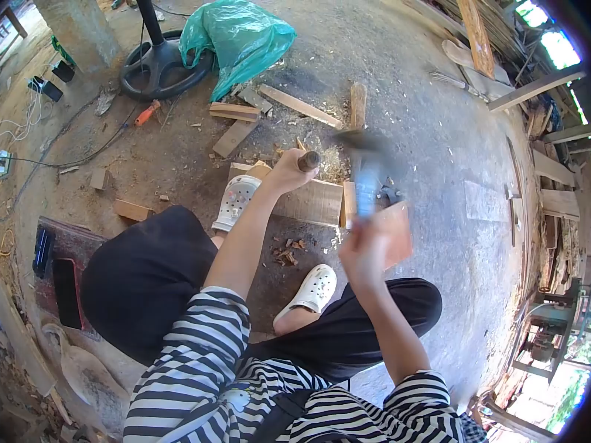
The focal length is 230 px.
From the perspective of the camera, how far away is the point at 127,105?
0.557 metres

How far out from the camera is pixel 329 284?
0.665 metres

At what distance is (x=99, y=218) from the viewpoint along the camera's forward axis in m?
0.534

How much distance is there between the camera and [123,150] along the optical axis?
56.6 cm

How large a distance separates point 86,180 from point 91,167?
0.049 meters

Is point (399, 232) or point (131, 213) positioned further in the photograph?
point (399, 232)

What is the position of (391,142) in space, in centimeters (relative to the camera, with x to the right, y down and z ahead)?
(38.8, -31.6, 81.8)

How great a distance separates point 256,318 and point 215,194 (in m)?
0.396

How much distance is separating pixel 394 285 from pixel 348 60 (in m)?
0.909

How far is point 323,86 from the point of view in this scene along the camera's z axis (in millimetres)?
753

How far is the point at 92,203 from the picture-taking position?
529mm

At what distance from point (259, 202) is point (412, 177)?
28.89 inches

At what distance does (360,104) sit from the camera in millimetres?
734

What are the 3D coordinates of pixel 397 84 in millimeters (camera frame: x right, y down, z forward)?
(504, -656, 868)

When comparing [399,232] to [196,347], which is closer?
[196,347]

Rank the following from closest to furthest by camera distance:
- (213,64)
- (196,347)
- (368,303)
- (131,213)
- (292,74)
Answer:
1. (196,347)
2. (368,303)
3. (131,213)
4. (213,64)
5. (292,74)

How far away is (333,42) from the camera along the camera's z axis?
2.616 feet

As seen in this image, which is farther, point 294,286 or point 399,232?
point 399,232

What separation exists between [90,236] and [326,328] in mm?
532

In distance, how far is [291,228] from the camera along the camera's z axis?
68.5 centimetres

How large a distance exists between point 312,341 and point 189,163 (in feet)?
1.954

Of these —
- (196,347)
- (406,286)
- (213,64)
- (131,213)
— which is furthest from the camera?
(213,64)

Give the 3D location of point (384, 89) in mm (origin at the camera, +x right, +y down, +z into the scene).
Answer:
(414, -593, 842)
